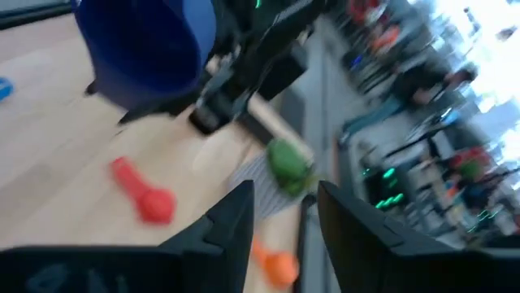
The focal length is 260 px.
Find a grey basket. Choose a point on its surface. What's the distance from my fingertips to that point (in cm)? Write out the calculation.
Where the fingertips would meet: pixel (286, 191), depth: about 10.9 cm
Grey basket: pixel (273, 200), depth: about 53.1 cm
Ahead = object depth - fingertip depth = 53.1 - 10.9 = 42.2 cm
Right of the fingertips: about 1.4 cm
Down from the fingertips: about 9.0 cm
Straight-line distance = sqrt(ahead^2 + right^2 + down^2) = sqrt(42.2^2 + 1.4^2 + 9.0^2) = 43.2 cm
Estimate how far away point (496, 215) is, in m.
3.002
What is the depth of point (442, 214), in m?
3.102
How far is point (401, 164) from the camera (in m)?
3.518
